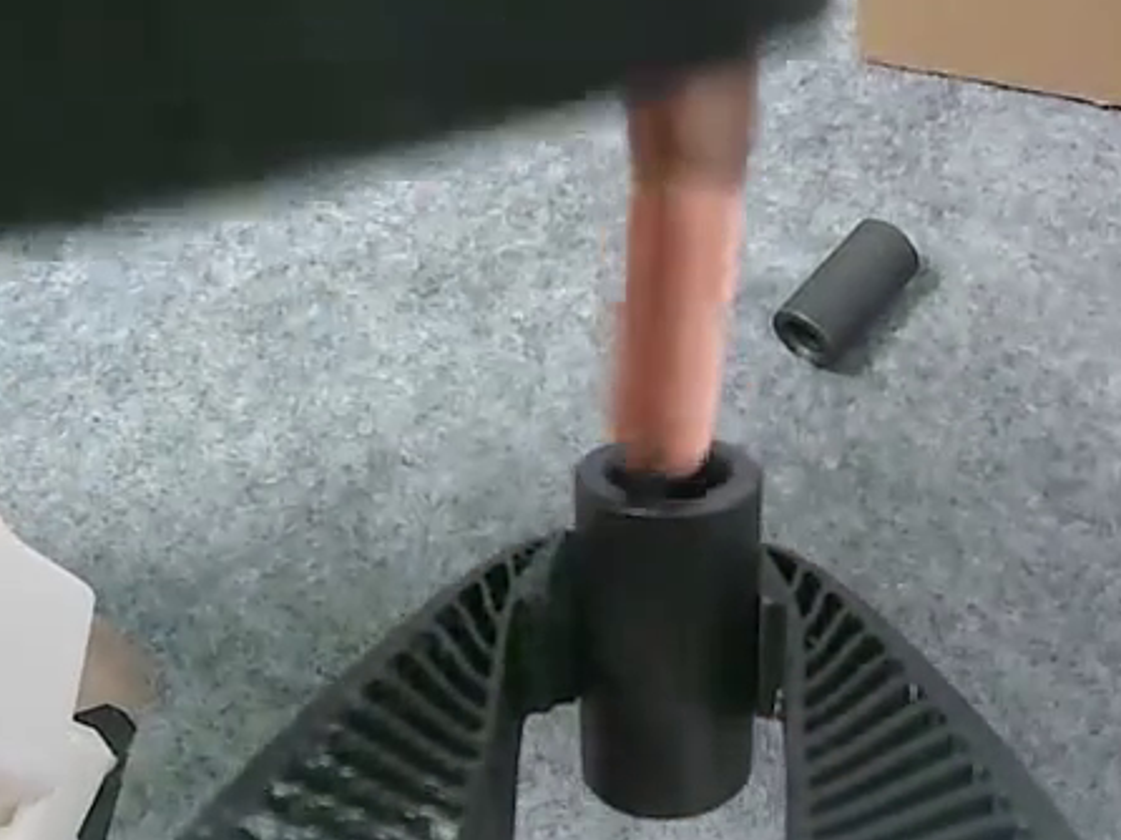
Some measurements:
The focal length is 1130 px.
[INFO] the loose sleeve at (850, 290) camera depth (centimeters): 25.5
[INFO] viewer distance to the black sleeve at (662, 660) (centimeters): 11.0
[INFO] gripper opening for the loose sleeve at (850, 290) (centimeters): 1.9
[INFO] the loose sleeve at (850, 290) len (centimeters): 3.8
[INFO] Euclidean distance the loose sleeve at (850, 290) to the black sleeve at (662, 660) (centimeters): 15.6
